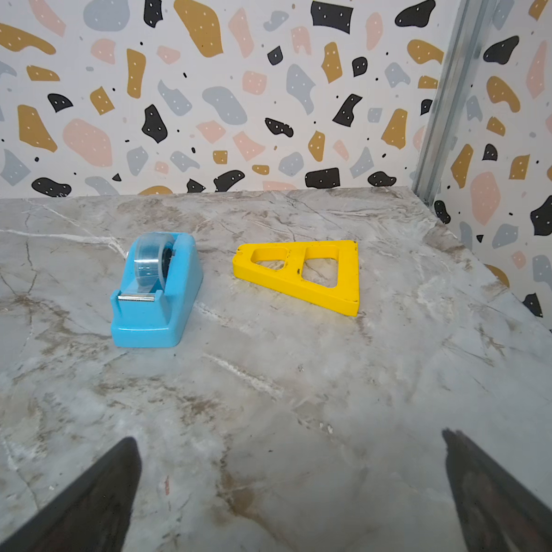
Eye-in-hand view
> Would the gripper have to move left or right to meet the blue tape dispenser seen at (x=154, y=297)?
Hmm, left.
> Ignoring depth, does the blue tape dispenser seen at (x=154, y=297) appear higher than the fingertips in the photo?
Yes.
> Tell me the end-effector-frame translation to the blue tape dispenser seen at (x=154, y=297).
Move the gripper 10.3 cm to the left, 2.6 cm down and 13.2 cm forward.
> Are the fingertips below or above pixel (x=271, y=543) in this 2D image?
The fingertips appear above pixel (x=271, y=543) in the 2D image.
